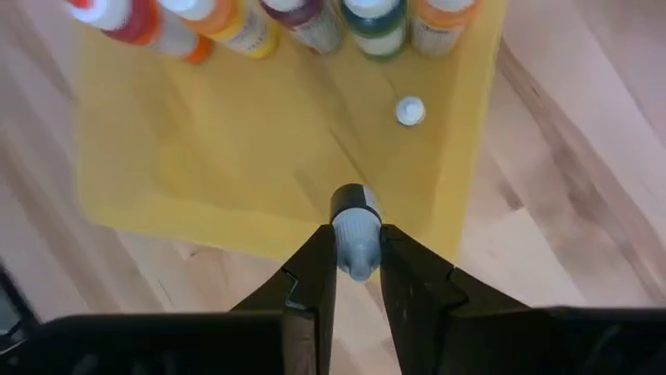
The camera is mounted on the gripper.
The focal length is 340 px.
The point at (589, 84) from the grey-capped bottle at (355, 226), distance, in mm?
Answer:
Just about 211 millimetres.
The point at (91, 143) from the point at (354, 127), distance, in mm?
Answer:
Just about 239 millimetres.
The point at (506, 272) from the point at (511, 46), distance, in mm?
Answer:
Just about 158 millimetres.
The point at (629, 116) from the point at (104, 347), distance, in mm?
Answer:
Just about 288 millimetres.
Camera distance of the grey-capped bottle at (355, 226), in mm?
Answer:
Roughly 105 millimetres.
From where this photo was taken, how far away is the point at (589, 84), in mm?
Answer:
217 millimetres, roughly.
